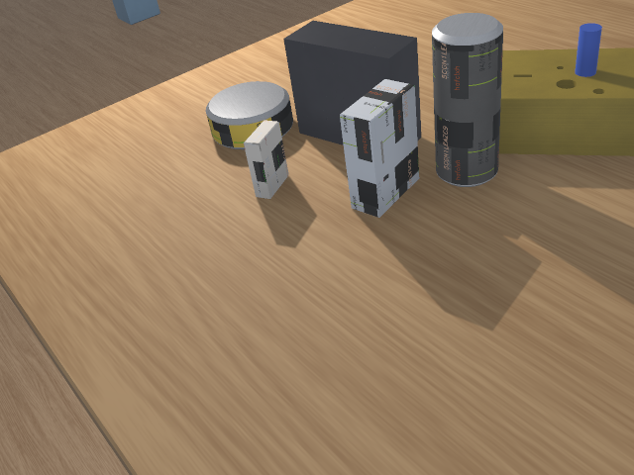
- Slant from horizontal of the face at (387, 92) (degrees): 0
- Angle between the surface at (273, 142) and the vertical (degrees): 0
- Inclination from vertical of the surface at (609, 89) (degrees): 89
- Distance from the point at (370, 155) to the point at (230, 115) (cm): 19
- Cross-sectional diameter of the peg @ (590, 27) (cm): 2
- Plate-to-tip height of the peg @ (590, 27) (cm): 4
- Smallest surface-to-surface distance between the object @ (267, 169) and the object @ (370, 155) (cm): 8
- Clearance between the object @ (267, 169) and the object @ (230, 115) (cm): 5
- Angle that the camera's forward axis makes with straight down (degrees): 52
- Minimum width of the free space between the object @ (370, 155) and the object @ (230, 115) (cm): 13
